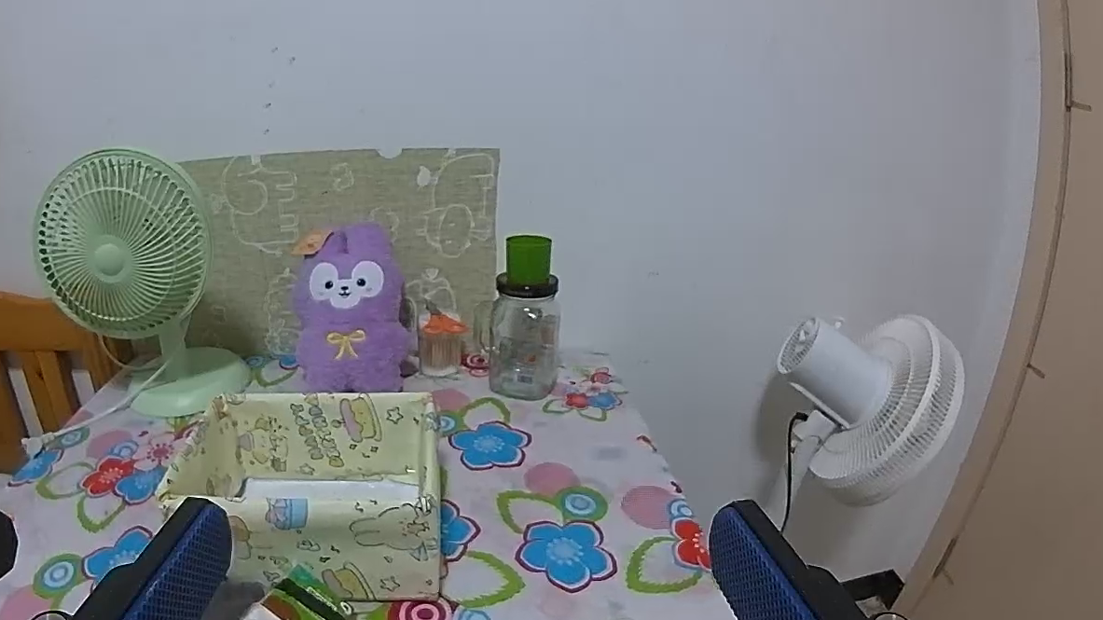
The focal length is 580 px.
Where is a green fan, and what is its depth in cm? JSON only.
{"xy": [119, 224], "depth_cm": 50.3}
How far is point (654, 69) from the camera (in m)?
0.67
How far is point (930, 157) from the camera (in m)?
0.71
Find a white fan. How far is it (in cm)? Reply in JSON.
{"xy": [886, 392], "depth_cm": 63.0}
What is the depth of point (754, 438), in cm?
89.3
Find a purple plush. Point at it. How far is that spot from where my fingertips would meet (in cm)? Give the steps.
Where the fingertips would meet: at (475, 497), depth ≈ 12.9 cm
Purple plush: at (347, 296), depth ≈ 67.3 cm
Forward = object depth - fingertip depth = 67.3 - 12.9 = 54.4 cm
Right of the fingertips ≈ -14.8 cm
Down from the fingertips ≈ -8.8 cm
Total distance = √(forward² + right² + down²) = √(54.4² + (-14.8)² + (-8.8)²) = 57.1 cm
